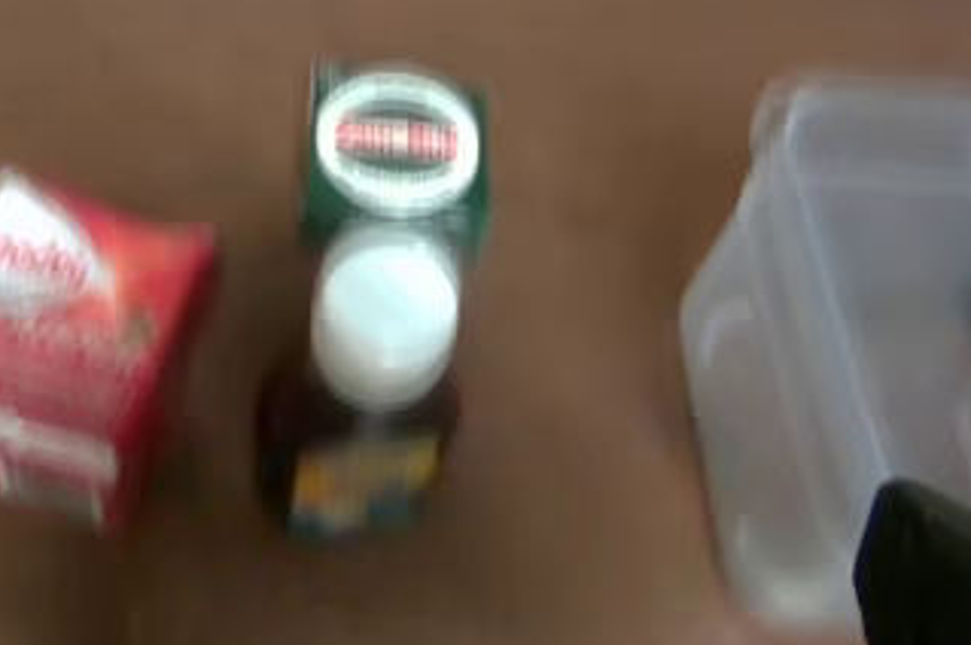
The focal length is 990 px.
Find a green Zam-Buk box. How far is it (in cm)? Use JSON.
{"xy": [397, 144], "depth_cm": 33.9}
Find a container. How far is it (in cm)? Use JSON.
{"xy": [939, 190], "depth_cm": 30.3}
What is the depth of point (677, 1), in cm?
43.7
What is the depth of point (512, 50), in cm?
41.0
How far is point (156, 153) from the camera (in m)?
0.360
